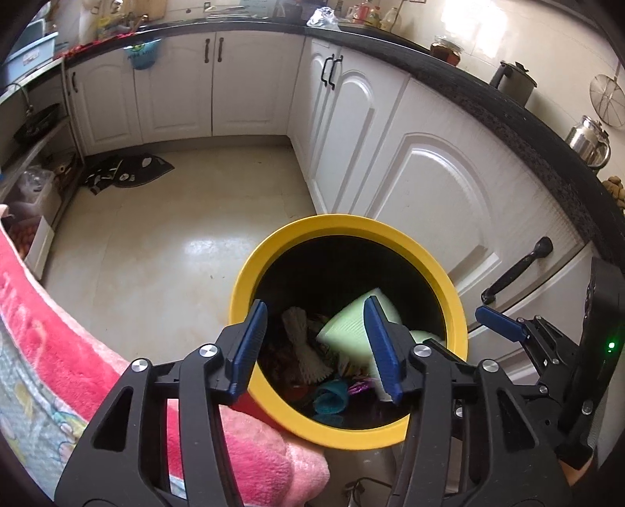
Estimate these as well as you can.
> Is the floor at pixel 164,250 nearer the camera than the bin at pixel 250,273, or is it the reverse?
That's the bin.
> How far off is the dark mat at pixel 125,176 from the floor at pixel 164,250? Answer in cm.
approx 59.0 centimetres
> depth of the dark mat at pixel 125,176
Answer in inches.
Around 36.8 inches.
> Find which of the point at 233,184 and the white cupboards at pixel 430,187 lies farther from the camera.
I think the point at 233,184.
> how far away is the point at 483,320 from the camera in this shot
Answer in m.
0.180 metres from the camera.
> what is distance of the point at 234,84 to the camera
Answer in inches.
Around 35.9 inches.
